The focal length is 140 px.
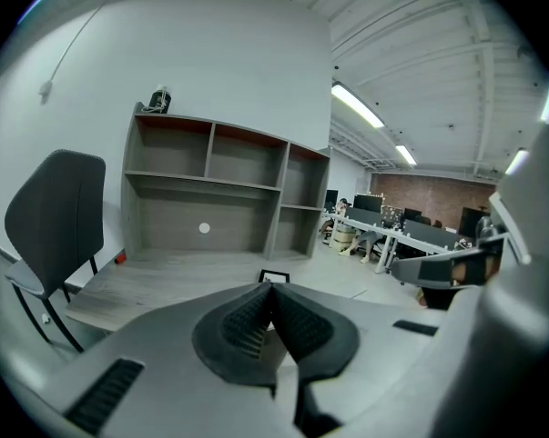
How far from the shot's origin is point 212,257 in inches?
22.67

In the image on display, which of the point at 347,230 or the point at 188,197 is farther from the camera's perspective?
the point at 347,230

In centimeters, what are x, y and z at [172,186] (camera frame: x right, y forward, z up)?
(-43.4, 49.4, 13.7)

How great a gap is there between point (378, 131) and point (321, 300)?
3.669m

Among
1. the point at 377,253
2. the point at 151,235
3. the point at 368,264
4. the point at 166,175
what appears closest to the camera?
the point at 166,175

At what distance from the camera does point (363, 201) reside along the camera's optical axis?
2494 mm

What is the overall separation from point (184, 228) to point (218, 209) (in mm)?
183

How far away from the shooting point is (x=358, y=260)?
2630 mm

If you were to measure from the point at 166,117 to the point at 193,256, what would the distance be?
569 millimetres

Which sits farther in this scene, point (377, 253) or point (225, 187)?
point (377, 253)

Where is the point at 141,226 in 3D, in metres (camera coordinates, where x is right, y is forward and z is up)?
(-0.599, 0.470, -0.039)

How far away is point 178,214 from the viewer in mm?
539

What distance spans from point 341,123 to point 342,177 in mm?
1987

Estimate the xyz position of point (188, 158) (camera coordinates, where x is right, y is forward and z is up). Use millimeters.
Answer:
(-365, 499, 260)

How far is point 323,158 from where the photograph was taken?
2.235 ft

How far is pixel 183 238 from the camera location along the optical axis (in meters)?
0.571

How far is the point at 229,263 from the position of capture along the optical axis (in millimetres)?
562

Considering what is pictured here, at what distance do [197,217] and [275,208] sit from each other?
0.364 meters

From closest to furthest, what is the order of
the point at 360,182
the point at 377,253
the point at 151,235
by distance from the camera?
the point at 151,235 < the point at 377,253 < the point at 360,182

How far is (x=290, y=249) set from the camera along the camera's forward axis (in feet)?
2.717

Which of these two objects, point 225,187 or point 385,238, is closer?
point 225,187

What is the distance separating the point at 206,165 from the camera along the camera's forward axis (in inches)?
17.04

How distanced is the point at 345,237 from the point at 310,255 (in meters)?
2.659
